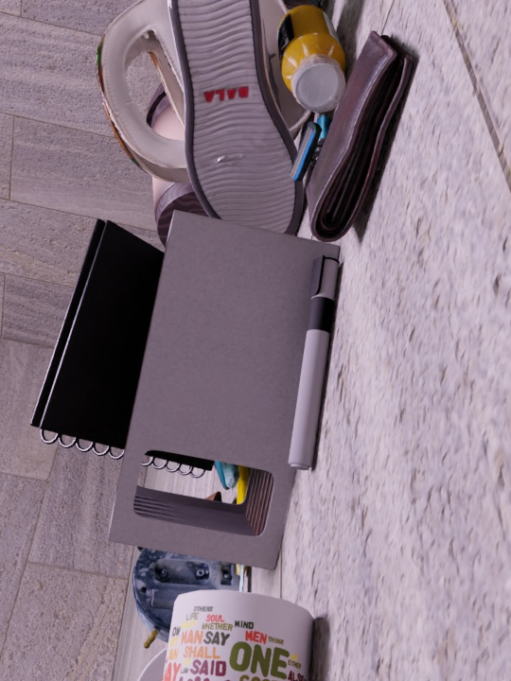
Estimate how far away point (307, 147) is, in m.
0.652
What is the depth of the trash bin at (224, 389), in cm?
63.9
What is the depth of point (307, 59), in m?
0.700
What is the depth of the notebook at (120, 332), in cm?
72.5
